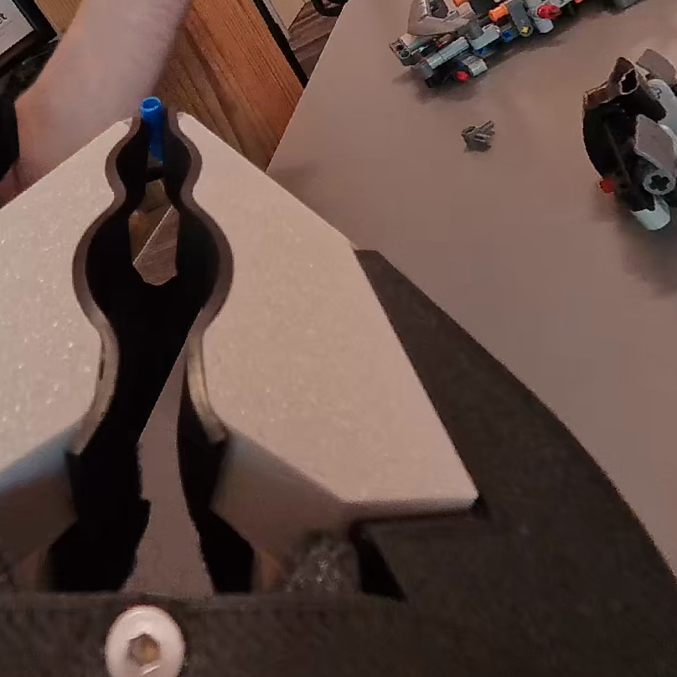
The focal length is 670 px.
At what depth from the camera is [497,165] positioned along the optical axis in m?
0.319

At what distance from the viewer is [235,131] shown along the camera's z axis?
0.760m

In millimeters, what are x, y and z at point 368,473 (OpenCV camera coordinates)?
(2, 12, 74)

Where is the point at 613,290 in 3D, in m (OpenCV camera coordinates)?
(0.078, -0.019, 0.234)

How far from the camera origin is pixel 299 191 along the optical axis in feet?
1.318

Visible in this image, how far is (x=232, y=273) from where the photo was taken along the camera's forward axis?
0.091 m

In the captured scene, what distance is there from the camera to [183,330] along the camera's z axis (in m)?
0.345

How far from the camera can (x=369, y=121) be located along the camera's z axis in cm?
42.8

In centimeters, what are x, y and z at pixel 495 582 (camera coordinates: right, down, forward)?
(1.2, 1.9, 6.9)

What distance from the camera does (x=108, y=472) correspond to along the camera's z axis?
0.279 m

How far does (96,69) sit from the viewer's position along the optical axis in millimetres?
399

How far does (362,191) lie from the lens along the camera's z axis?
0.362 meters
